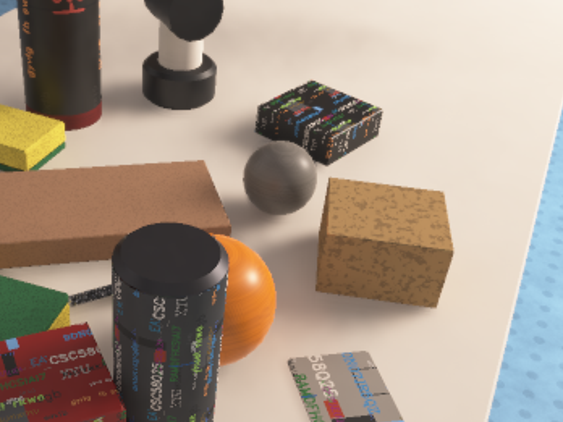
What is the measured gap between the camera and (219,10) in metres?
0.720

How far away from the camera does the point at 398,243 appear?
0.527m

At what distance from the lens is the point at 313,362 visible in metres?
0.493

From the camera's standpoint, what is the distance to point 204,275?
34.0 cm
